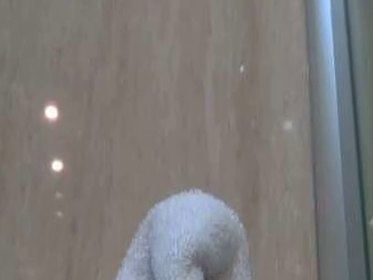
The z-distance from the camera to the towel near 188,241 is two hundred one millimetres.
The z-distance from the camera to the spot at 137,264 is two hundred seven millimetres.
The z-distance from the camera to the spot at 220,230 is two hundred twelve millimetres.
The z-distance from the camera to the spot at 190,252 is one hundred ninety-nine millimetres.
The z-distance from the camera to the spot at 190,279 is one hundred ninety-three millimetres.
